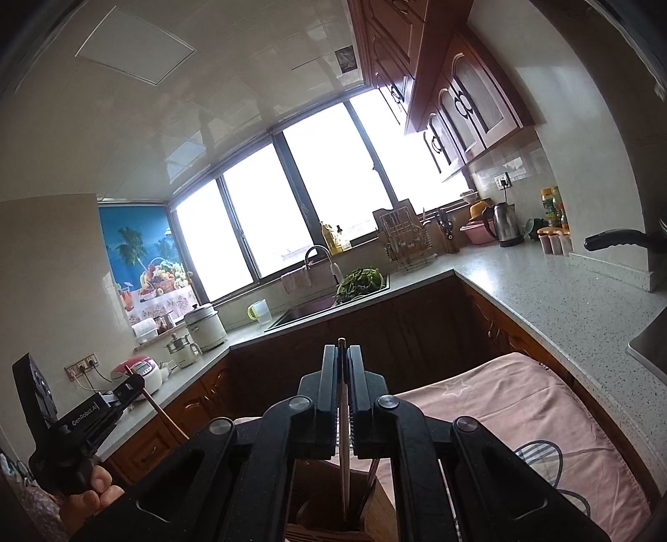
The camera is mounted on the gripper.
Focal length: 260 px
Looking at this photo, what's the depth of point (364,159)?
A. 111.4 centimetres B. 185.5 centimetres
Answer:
B
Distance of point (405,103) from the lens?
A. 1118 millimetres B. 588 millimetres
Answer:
A
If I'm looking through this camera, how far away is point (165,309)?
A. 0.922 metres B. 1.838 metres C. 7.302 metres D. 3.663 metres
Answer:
B
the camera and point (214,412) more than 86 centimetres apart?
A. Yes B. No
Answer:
A
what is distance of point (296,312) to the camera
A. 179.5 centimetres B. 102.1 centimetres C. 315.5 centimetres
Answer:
A
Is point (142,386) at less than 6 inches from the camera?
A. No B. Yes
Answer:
A
